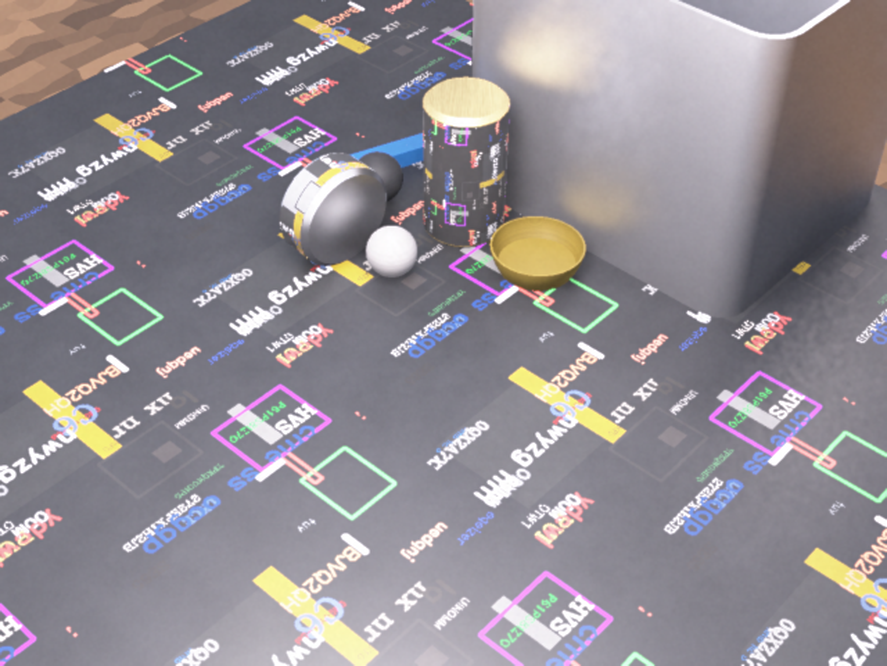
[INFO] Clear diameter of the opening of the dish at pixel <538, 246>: 7.1 centimetres
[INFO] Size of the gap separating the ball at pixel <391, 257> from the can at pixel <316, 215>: 1.0 centimetres
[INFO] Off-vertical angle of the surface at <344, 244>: 0°
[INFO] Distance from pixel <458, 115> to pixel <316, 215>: 12.9 centimetres
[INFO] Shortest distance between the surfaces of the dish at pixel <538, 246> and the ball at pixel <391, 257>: 5.7 centimetres
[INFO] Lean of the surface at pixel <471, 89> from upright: 90°
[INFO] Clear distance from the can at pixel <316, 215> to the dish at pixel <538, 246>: 8.7 centimetres
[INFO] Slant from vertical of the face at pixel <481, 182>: 0°
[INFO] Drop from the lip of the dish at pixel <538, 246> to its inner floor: 1.7 centimetres
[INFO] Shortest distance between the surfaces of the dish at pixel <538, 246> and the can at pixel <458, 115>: 0.7 centimetres
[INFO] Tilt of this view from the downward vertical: 48°
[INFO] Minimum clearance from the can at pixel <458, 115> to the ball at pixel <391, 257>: 2.9 centimetres
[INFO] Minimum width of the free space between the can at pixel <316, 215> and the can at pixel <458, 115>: 3.1 centimetres
